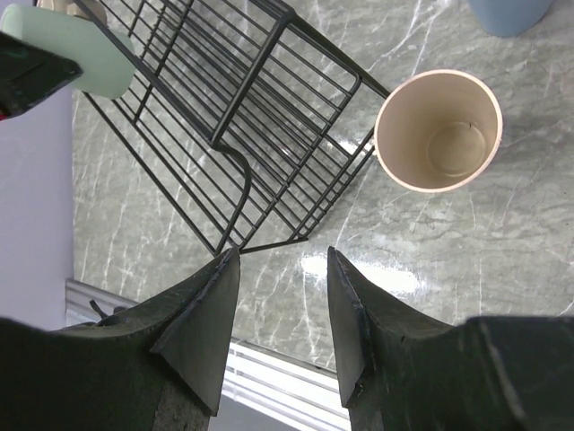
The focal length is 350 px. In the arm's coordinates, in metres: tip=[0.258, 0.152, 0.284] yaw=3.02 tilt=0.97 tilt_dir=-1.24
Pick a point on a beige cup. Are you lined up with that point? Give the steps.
Beige cup: pixel (439, 123)
Spot straight below the gripper: (427, 222)
Gap right in the image: about 0.015 m
Gap up in the image: about 0.101 m
Image right, in the arm's axes = (cos(yaw), sin(yaw)) = (cos(3.02), sin(3.02)) = (-0.993, 0.121)
Image up, in the arm's axes = (-sin(yaw), cos(yaw)) = (-0.121, -0.993)
Move = gap right * image right + gap up * image up = 0.015 * (-0.993, 0.121) + 0.101 * (-0.121, -0.993) = (-0.027, -0.098) m
Target = tip + move = (0.258, 0.152) + (-0.027, -0.098) = (0.231, 0.054) m
Distance to move = sqrt((-0.027)^2 + (-0.098)^2) = 0.102 m
Lined up (within 0.02 m)? 0.102 >= 0.02, so no
